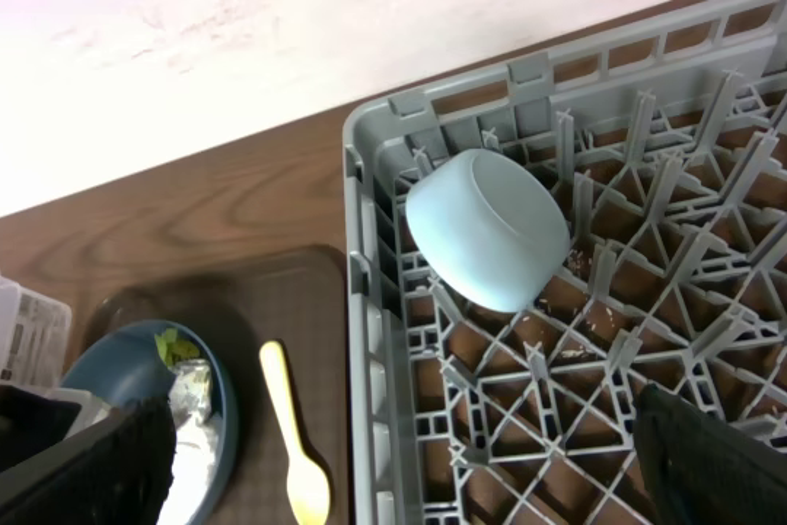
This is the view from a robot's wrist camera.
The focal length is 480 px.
Horizontally in the image, the yellow spoon located at [306, 480] is, relative to the white bowl located at [488, 226], to the left.
The answer for where the white bowl located at [488, 226] is vertically in the image relative to the yellow spoon located at [306, 480] is up.
